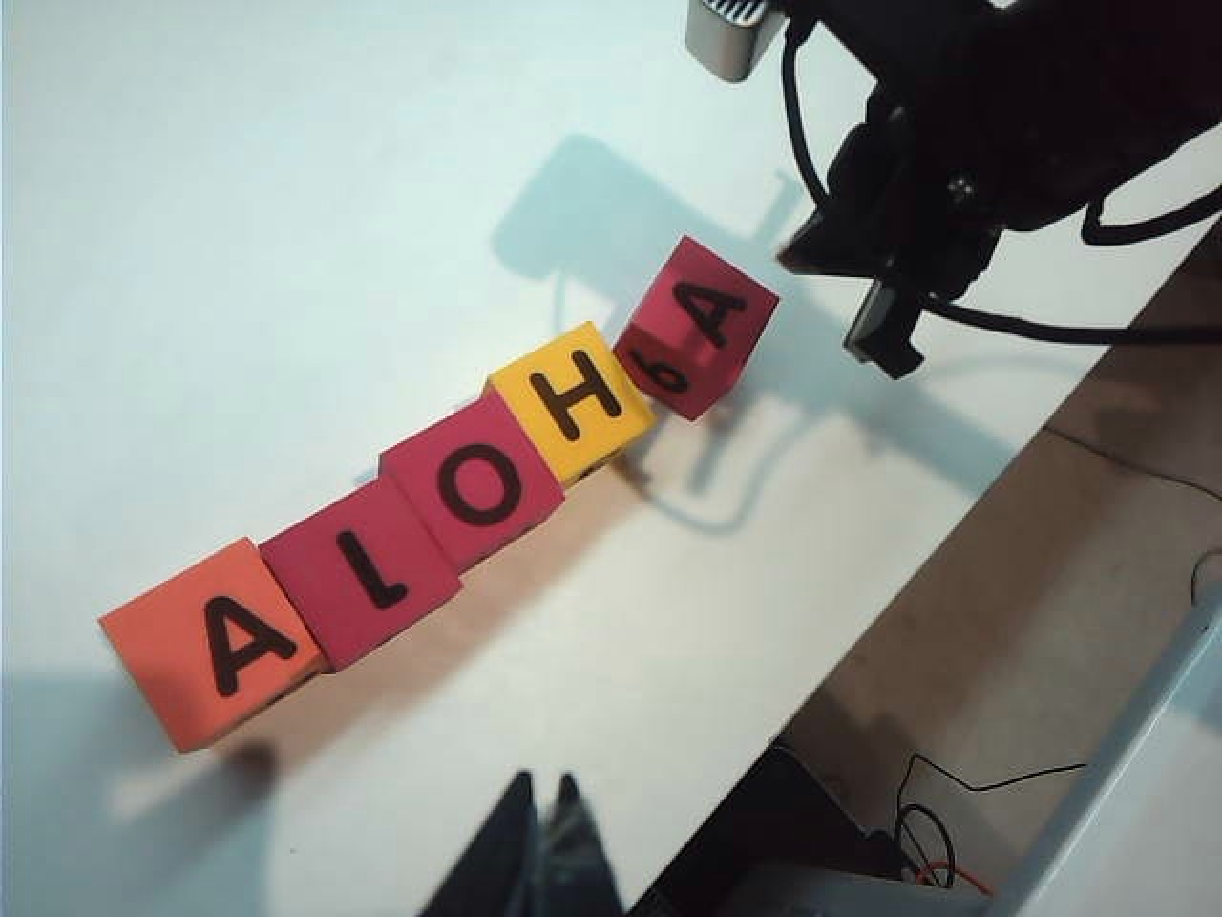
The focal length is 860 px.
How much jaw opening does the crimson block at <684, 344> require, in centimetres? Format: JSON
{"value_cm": 4.9}
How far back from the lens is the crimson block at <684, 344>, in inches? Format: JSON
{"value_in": 14.0}
